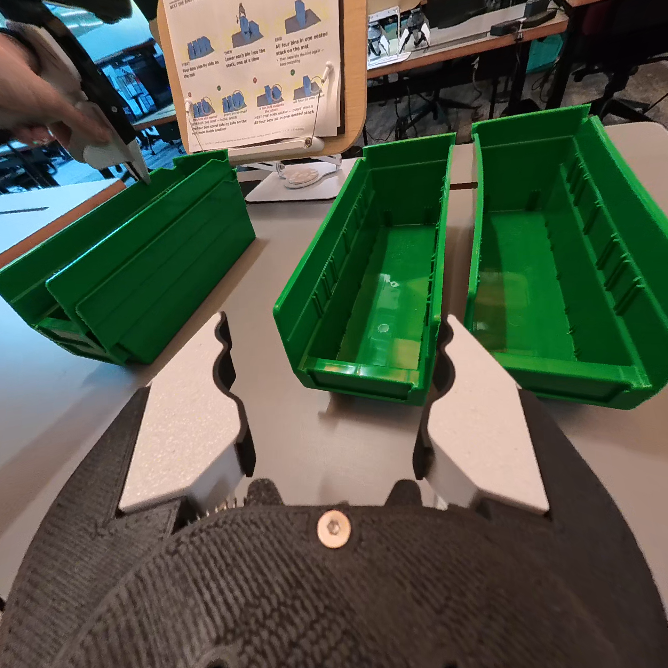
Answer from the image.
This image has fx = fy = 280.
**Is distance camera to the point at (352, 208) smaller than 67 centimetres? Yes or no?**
Yes.

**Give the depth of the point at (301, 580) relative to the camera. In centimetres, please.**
4.4

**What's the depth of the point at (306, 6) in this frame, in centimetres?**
35.5

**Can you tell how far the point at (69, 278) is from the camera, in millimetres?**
241

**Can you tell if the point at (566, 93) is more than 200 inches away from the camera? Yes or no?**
No.

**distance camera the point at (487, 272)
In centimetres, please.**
30.3

